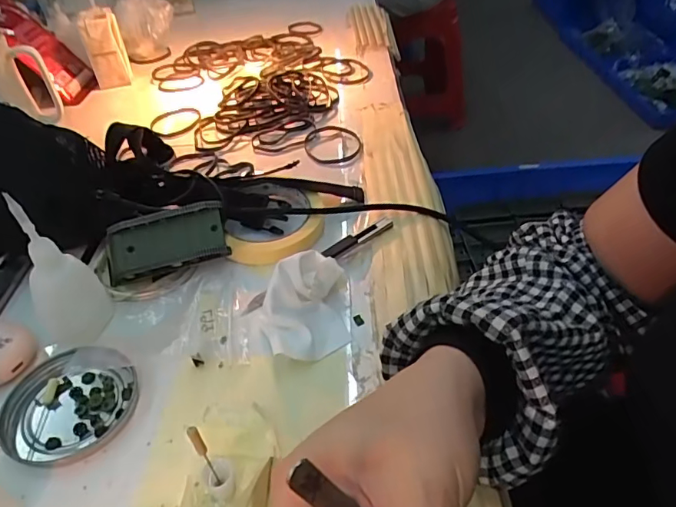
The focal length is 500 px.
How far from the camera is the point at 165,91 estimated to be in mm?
674

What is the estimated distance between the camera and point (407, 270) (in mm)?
385

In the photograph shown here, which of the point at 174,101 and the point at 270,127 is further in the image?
the point at 174,101

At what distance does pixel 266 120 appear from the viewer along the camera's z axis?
563 mm

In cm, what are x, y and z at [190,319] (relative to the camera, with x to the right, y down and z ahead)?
(-10.0, 4.5, 34.1)

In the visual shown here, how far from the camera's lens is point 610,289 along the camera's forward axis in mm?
328

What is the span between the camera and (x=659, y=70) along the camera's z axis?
2191 mm

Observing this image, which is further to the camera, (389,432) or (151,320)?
(151,320)

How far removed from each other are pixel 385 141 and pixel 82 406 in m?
0.366

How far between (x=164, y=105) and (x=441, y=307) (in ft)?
1.862

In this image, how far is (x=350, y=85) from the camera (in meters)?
0.640

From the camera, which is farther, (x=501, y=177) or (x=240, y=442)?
(x=501, y=177)

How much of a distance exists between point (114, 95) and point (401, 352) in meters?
0.577

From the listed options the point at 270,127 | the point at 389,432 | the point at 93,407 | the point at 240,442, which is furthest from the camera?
the point at 270,127

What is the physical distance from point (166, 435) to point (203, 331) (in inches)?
2.78

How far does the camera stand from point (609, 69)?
228.7 cm

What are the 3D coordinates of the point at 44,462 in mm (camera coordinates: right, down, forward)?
(-168, 119, 288)

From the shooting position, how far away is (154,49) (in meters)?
0.783

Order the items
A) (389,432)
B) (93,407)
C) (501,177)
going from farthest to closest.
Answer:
(501,177), (93,407), (389,432)

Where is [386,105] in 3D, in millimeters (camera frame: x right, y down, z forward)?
(58, -176, 598)

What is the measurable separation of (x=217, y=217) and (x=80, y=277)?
10.5cm

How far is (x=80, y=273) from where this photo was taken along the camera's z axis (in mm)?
346

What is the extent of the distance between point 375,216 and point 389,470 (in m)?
0.274
